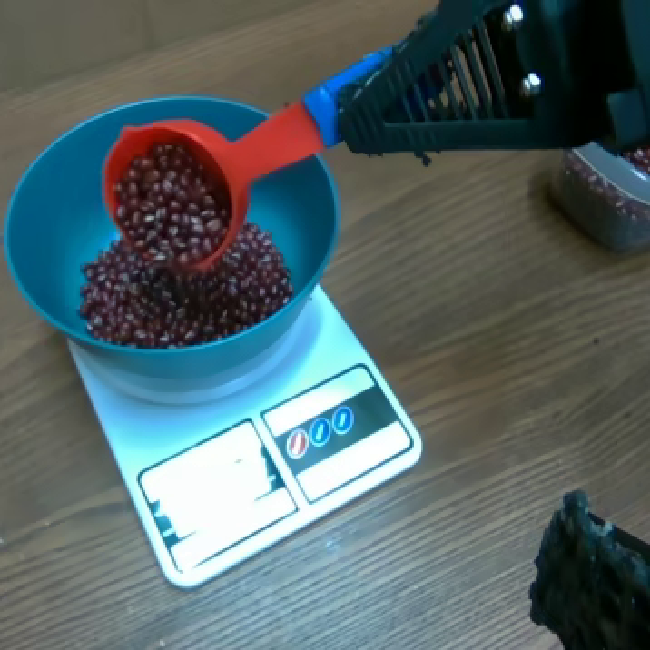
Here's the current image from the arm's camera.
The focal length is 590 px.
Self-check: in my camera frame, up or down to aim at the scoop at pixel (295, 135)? up
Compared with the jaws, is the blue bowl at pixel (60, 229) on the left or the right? left
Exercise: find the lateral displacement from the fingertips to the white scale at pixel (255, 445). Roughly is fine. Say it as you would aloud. left eight millimetres
